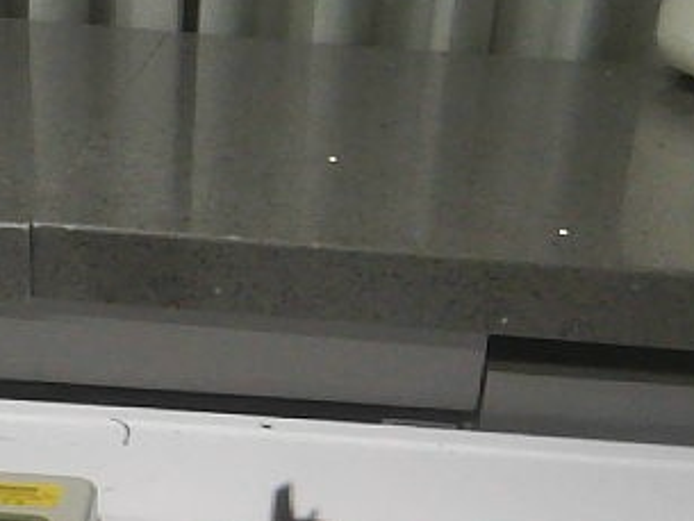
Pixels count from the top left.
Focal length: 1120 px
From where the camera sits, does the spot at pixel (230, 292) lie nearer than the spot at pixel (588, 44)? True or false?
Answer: True.
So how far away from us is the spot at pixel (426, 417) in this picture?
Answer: 57.4 cm.
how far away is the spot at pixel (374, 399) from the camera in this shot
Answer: 56.7 cm.
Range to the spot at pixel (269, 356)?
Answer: 55.4 cm.
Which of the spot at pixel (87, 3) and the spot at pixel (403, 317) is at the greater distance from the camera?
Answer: The spot at pixel (87, 3).
